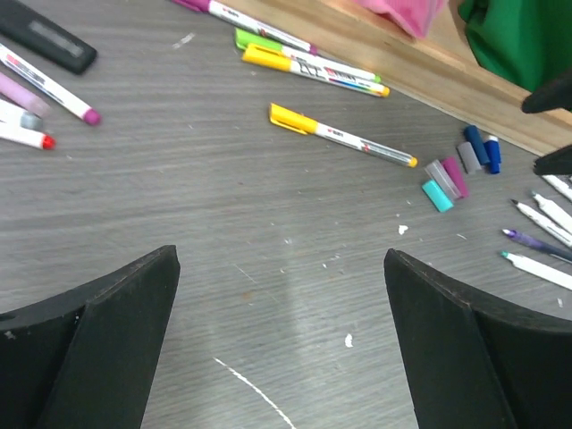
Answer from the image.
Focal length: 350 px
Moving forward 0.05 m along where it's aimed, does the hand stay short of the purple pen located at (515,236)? yes
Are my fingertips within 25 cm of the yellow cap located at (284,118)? yes
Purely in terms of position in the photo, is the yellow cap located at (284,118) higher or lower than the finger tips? higher
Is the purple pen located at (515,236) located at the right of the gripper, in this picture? yes
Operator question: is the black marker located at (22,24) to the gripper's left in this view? yes
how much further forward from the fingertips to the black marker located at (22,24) around 6.5 in
